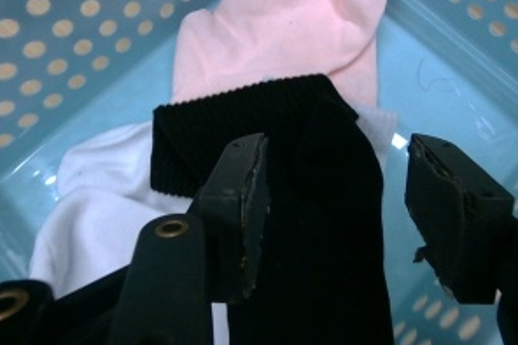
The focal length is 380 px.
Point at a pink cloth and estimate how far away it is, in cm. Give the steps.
Pixel: (289, 27)
Edges: (188, 15), (379, 17)
Apparent size = √((379 - 188)² + (17 - 15)²) = 191 px
Physical size ≈ 10.5 cm
Distance from the camera = focal length · physical size / apparent size = 380 · 10.5 / 191 = 20.9 cm
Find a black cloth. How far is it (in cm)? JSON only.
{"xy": [324, 195], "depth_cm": 15.2}
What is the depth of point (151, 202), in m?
0.186
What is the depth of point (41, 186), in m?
0.199
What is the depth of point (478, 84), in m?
0.214
